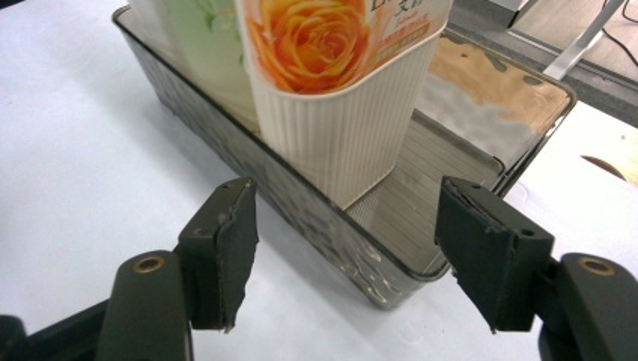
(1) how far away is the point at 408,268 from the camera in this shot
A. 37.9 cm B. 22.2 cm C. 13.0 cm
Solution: C. 13.0 cm
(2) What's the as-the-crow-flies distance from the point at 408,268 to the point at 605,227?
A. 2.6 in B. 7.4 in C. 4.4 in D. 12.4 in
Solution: B. 7.4 in
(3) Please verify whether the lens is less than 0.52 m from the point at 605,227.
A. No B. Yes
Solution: B. Yes
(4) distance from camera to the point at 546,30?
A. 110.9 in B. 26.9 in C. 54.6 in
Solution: C. 54.6 in
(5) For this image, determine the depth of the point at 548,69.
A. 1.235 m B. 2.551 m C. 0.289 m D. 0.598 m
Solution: A. 1.235 m
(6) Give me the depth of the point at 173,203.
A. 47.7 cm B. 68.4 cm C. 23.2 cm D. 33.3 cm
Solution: C. 23.2 cm
